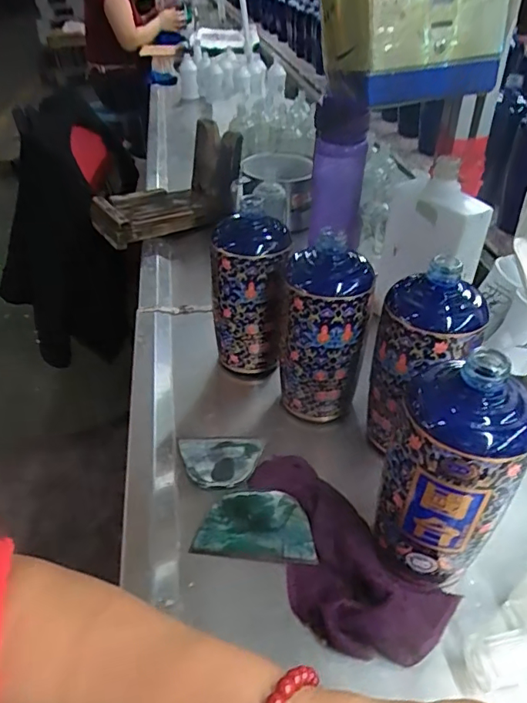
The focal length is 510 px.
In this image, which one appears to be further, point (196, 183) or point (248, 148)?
point (248, 148)

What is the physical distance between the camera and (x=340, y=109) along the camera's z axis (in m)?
0.681

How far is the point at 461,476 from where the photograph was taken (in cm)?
30.1

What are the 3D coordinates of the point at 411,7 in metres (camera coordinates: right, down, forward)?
(0.130, -0.302, 0.448)

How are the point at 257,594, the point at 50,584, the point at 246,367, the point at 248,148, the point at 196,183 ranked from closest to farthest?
the point at 50,584 < the point at 257,594 < the point at 246,367 < the point at 196,183 < the point at 248,148

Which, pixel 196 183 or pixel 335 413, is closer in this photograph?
pixel 335 413

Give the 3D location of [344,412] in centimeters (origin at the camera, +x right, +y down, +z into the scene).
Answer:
(8.1, 6.2, 51.6)

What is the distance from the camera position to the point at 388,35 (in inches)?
18.26

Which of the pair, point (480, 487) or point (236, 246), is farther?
point (236, 246)

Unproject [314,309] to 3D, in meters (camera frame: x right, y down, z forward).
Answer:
(0.044, -0.036, 0.434)

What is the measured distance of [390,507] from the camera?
14.22 inches

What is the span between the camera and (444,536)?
0.336 m

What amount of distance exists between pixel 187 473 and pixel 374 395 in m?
0.182

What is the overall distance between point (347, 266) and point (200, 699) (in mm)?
326

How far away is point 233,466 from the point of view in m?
0.461

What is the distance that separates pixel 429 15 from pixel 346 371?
32.1 centimetres

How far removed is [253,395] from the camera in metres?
0.580

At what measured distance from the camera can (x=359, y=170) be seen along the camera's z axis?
73.1 centimetres

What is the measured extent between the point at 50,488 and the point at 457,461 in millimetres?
1166

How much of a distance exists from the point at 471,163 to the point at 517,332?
0.201 meters

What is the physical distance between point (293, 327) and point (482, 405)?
0.633ft

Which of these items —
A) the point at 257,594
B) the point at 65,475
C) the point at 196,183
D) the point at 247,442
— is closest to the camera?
the point at 257,594

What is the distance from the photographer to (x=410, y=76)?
0.486 metres
